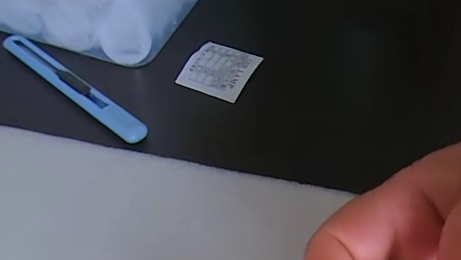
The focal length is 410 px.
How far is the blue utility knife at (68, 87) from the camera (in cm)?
26.2
